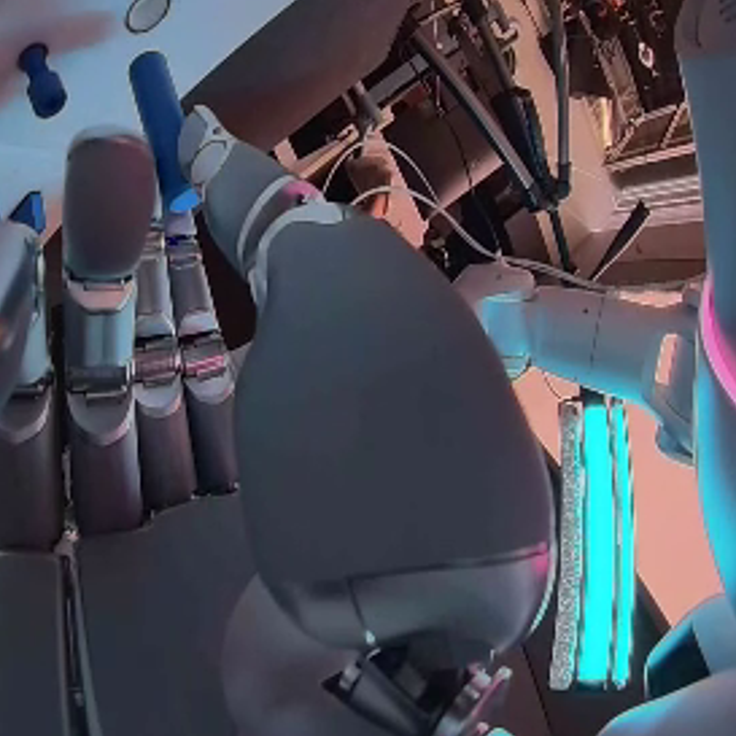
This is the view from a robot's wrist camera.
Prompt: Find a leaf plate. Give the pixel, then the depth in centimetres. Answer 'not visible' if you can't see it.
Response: not visible

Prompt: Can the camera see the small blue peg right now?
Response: yes

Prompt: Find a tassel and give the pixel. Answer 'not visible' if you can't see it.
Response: not visible

